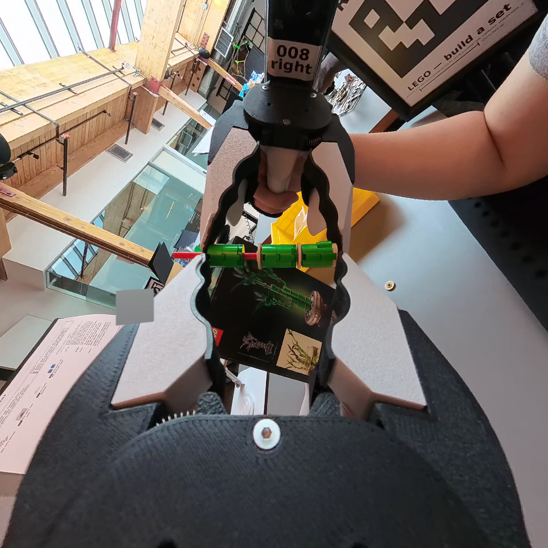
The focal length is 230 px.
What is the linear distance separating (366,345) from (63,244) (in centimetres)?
496.8

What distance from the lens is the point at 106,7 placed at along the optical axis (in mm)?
4702

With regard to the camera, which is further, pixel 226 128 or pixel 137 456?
pixel 226 128

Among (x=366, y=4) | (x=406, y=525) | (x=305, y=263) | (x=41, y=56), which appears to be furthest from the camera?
(x=41, y=56)

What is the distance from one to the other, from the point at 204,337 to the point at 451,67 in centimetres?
65.6

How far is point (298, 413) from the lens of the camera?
1.477ft

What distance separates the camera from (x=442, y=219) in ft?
1.241

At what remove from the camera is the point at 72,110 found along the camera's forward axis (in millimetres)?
3638

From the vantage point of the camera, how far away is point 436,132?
0.264 metres

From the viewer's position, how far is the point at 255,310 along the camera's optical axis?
0.379 metres

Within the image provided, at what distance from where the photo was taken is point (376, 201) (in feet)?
1.706

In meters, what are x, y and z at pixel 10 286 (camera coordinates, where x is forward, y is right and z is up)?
(3.578, -4.107, -0.202)

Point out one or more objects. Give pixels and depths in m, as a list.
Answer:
- grey table [444,296]: 0.326 m
- black set box [267,320]: 0.386 m
- red axle [183,255]: 0.165 m

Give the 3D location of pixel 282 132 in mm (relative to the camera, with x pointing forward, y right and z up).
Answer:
(181, 7, 111)

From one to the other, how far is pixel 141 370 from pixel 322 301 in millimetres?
414

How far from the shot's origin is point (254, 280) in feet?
1.278

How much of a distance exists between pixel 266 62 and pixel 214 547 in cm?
25.4

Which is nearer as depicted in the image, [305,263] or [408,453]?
[408,453]
